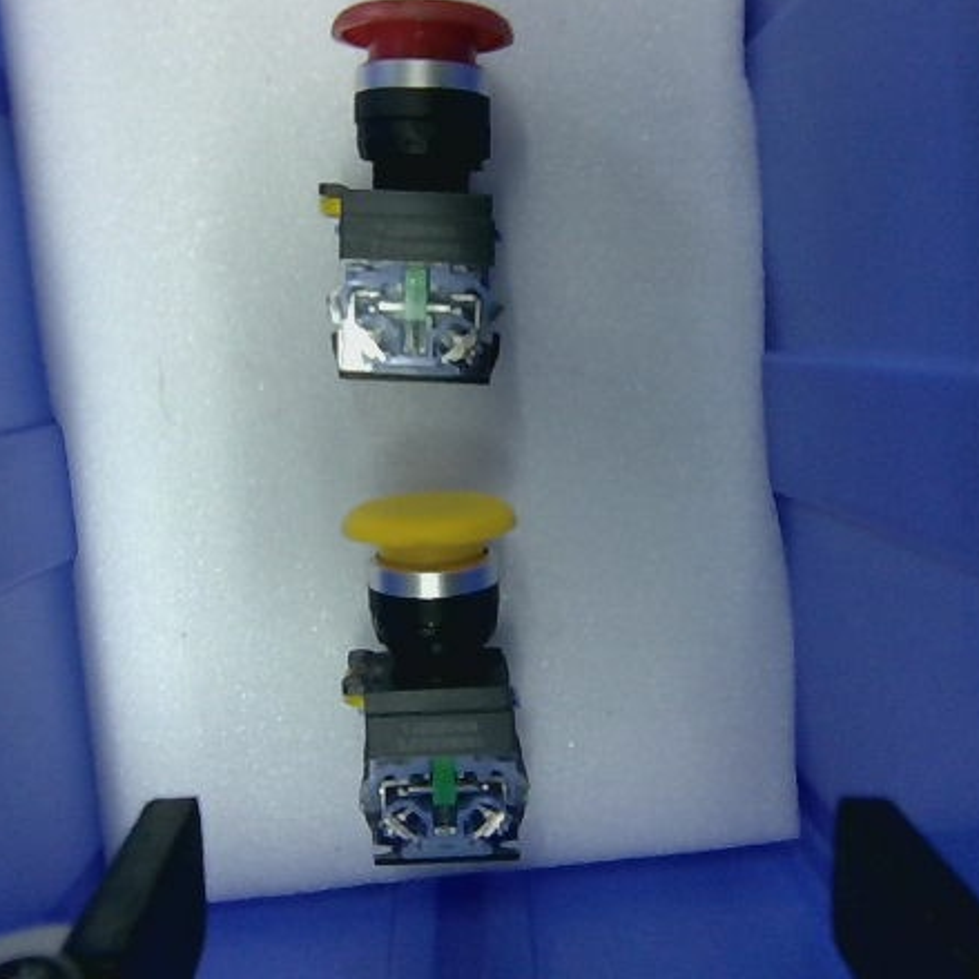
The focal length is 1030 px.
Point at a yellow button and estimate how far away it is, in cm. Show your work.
Pixel: (424, 531)
Edge pixels: (349, 535), (514, 527)
Size in pixels = √((514 − 349)² + (535 − 527)²) = 165 px
True size ≈ 3.7 cm
Distance = focal length × true size / size in pixels = 1030 × 3.7 / 165 = 23.1 cm
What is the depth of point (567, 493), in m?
0.251
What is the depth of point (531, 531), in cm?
25.2
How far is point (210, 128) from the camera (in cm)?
24.4
